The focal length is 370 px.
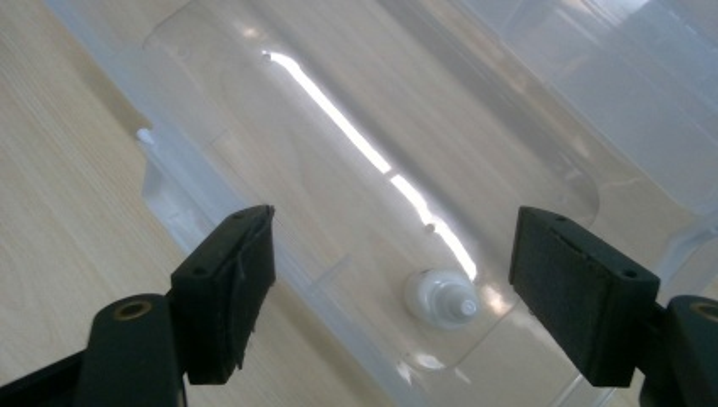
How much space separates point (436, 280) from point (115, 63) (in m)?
0.254

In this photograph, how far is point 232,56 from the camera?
0.837 feet

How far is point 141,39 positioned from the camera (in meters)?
0.253

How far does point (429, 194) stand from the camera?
24.6cm

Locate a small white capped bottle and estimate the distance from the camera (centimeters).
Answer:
(441,299), 16.6 centimeters

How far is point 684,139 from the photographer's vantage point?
259 millimetres

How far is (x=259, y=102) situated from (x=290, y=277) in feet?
0.392

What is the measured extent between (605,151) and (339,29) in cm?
20.6

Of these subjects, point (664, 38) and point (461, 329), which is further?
point (664, 38)

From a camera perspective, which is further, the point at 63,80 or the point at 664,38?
the point at 664,38

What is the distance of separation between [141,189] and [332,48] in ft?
0.526

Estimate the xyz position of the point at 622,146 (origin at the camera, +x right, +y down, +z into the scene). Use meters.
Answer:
(0.186, -0.041, 0.256)

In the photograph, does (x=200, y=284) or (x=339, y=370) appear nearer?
(x=200, y=284)

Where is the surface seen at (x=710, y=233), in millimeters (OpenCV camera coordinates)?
(241, 20, 250)

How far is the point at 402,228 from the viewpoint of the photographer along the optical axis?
0.242 metres

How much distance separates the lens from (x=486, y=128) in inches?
10.03

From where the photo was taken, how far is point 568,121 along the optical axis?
0.845 ft

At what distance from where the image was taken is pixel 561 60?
26.4 centimetres
